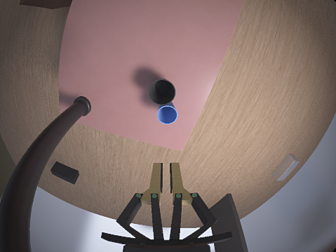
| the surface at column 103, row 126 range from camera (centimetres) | 55.3 |
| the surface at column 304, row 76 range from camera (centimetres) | 105.7 |
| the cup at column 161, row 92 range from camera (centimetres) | 47.6 |
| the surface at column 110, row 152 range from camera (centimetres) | 164.1 |
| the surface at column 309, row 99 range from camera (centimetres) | 123.5 |
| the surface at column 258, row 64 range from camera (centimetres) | 107.1 |
